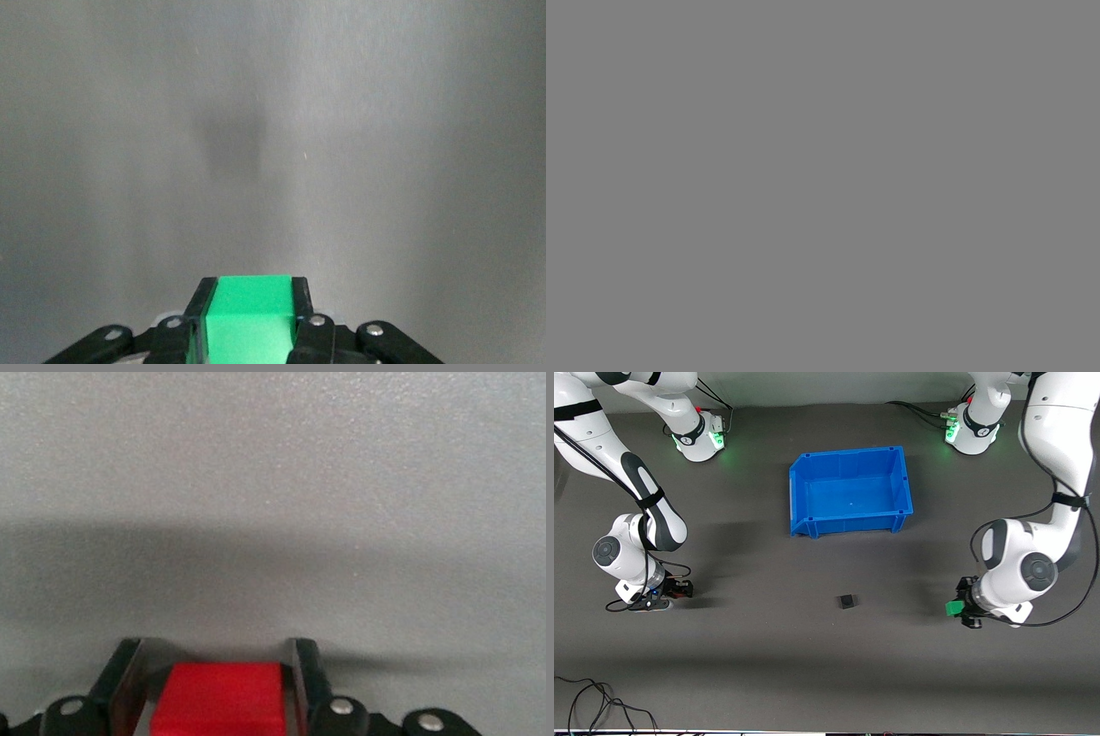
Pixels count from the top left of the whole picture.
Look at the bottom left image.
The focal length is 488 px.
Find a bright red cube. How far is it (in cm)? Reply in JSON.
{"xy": [217, 724], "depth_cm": 12.0}
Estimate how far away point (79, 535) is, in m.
0.156
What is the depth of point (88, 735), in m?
0.103
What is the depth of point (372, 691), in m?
0.156
